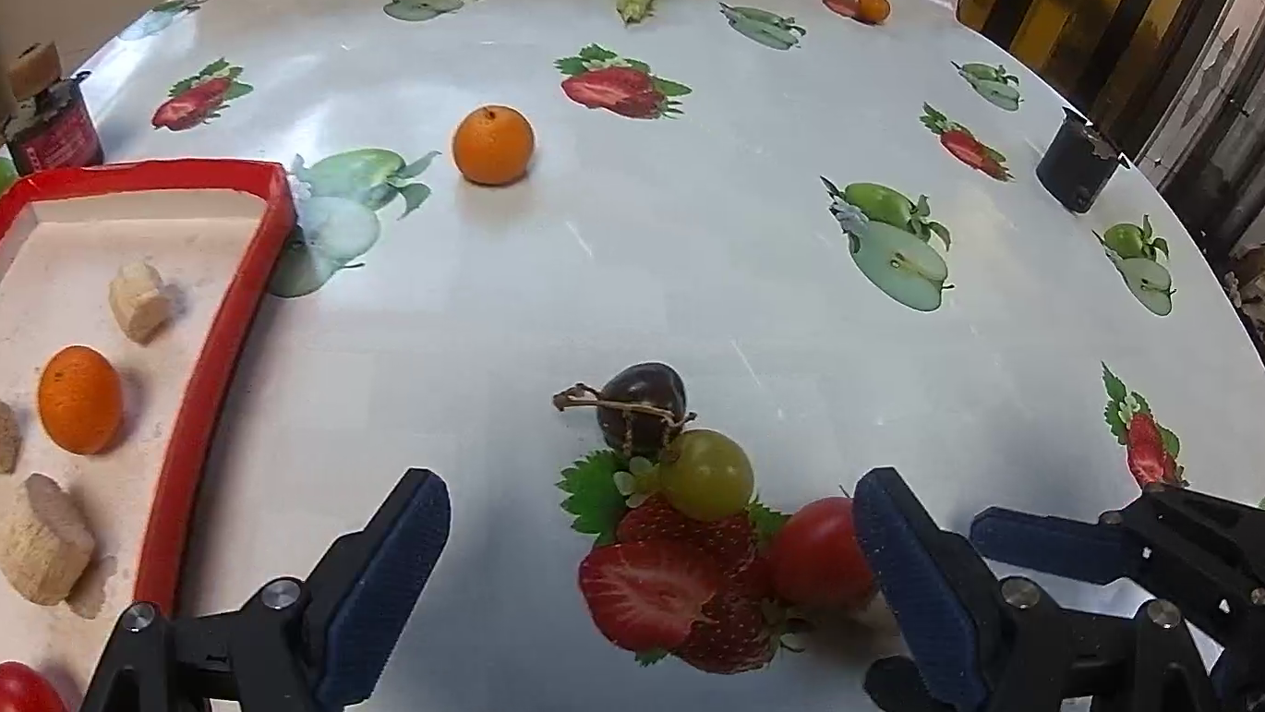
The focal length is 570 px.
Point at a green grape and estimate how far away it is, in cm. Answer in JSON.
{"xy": [712, 479], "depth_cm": 15.0}
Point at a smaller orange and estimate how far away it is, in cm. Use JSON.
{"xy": [496, 138], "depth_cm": 22.0}
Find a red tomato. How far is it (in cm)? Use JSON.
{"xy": [819, 567], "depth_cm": 13.6}
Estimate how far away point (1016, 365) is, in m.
0.232
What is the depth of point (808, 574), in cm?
13.7
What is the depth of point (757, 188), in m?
0.270
